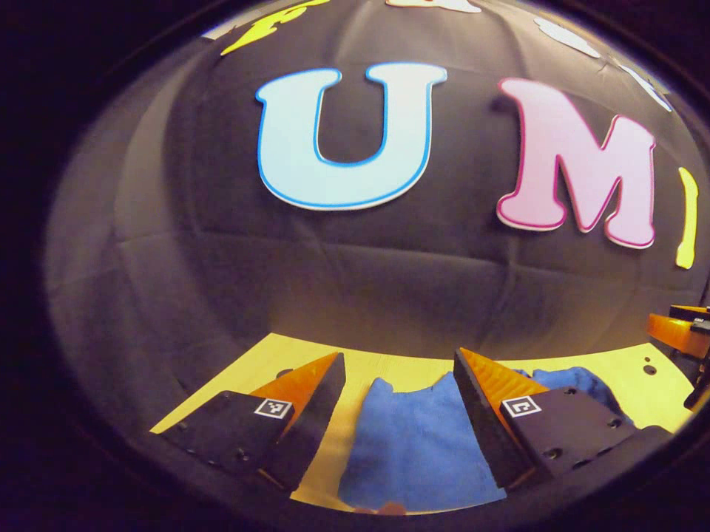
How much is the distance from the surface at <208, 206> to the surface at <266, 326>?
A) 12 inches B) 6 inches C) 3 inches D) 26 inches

A

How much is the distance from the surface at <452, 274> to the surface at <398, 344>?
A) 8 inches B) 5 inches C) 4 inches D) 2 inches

A

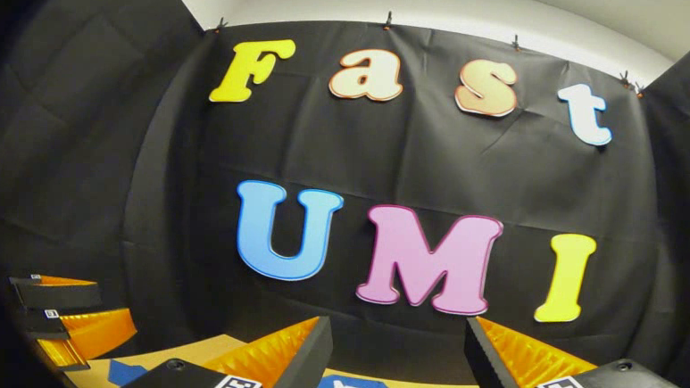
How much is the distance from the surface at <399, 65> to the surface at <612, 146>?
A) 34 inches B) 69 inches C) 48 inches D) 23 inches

A

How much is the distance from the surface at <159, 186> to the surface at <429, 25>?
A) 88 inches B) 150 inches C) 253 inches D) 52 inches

D

